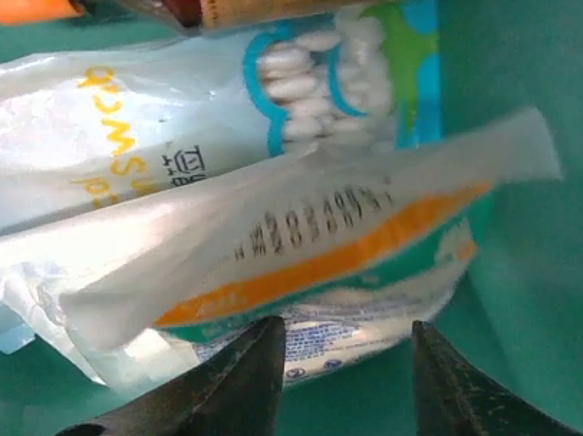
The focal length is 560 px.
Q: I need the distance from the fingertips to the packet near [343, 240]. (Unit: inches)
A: I estimate 1.3 inches.
